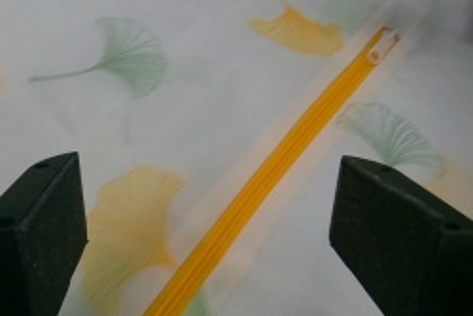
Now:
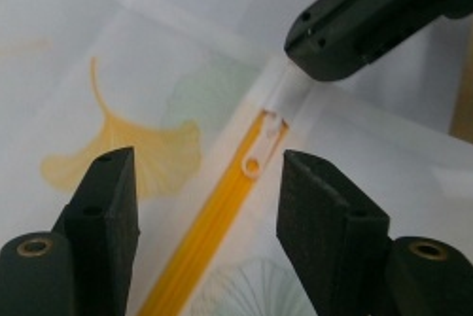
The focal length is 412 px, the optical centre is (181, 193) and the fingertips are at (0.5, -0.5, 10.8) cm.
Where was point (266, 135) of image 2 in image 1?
[385, 40]
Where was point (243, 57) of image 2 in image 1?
[370, 0]
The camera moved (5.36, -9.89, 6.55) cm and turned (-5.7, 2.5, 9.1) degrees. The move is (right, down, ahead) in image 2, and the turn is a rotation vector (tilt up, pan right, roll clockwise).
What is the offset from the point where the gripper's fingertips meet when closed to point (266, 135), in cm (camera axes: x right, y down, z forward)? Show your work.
Same point in image 1: (385, 40)
Lens distortion: small
Corrected for the turn = (385, 40) rotated by (5.7, -2.5, -9.1) degrees = (342, -35)
Shift in y = -35 - 135 = -170 px
Pixels from centre = -35 - 193 = -228 px
Depth = (focal length * move down - pixels from centre * move ahead) / shift = (412 * (-9.89) - (-228) * 6.55) / (-170) = (-4074.68 - (-1493.4)) / (-170) = -2581.28 / (-170) = 15.2 cm
Right of the camera = (x - centre x) * depth / focal length = (266 - 181) * 15.2 / 412 = 3.1 cm
Down from the camera = (y - centre y) * depth / focal length = (135 - 193) * 15.2 / 412 = -2.1 cm
Offset = (right, down, depth) - fingertips = (3.1, -2.1, 15.2) - (0.5, -0.5, 10.8) = (2.6, -1.6, 4.4) cm
Between the fingers? no
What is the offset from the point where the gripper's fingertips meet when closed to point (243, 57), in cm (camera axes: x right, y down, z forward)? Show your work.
Same point in image 1: (370, 0)
Lens distortion: small
Corrected for the turn = (370, 0) rotated by (5.7, -2.5, -9.1) degrees = (322, -76)
Shift in y = -76 - 57 = -133 px
Pixels from centre = -76 - 193 = -269 px
Depth = (focal length * move down - pixels from centre * move ahead) / shift = (412 * (-9.89) - (-269) * 6.55) / (-133) = (-4074.68 - (-1761.95)) / (-133) = -2312.73 / (-133) = 17.4 cm
Right of the camera = (x - centre x) * depth / focal length = (243 - 181) * 17.4 / 412 = 2.6 cm
Down from the camera = (y - centre y) * depth / focal length = (57 - 193) * 17.4 / 412 = -5.7 cm
Offset = (right, down, depth) - fingertips = (2.6, -5.7, 17.4) - (0.5, -0.5, 10.8) = (2.1, -5.2, 6.6) cm
Between the fingers? no
